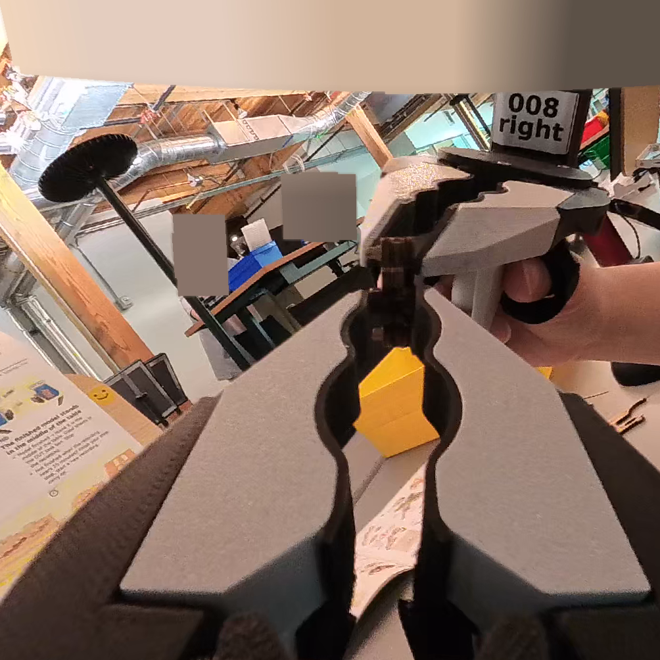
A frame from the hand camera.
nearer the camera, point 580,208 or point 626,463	point 626,463
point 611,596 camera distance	59 mm
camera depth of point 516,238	156 mm
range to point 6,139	3114 mm
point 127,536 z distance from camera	75 mm
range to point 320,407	94 mm
